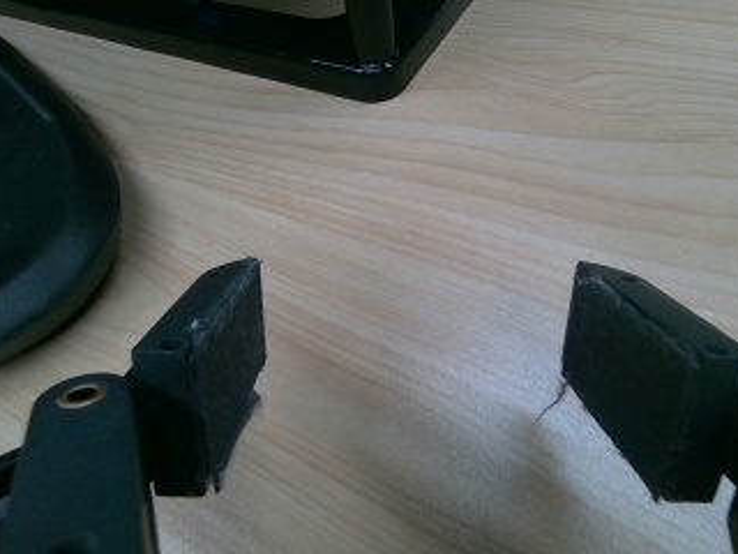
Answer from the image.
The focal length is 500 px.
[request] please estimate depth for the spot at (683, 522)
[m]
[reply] approx. 0.103 metres
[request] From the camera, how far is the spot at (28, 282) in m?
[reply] approx. 0.133 metres
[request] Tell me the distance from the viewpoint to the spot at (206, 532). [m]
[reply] approx. 0.113 metres
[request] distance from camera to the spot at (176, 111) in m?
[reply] approx. 0.205 metres
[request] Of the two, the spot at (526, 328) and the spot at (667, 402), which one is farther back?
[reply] the spot at (526, 328)
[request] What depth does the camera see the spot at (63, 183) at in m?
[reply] approx. 0.151 metres
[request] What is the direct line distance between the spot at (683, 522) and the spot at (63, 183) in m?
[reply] approx. 0.183 metres
